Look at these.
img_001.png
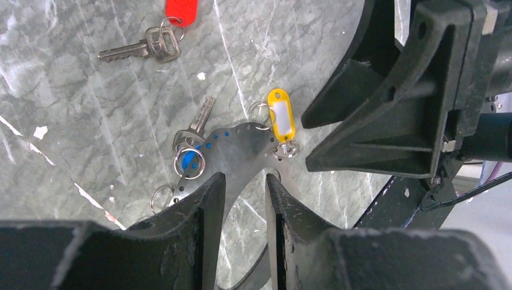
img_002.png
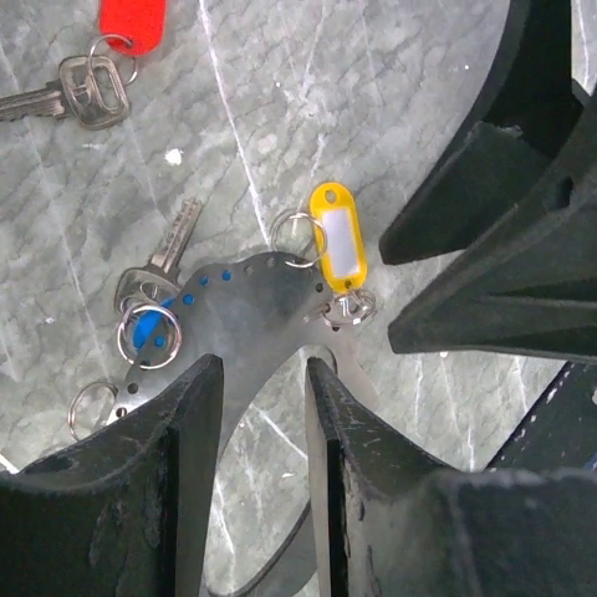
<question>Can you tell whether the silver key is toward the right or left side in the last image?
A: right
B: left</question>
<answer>B</answer>
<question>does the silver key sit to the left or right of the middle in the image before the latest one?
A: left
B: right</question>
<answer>A</answer>
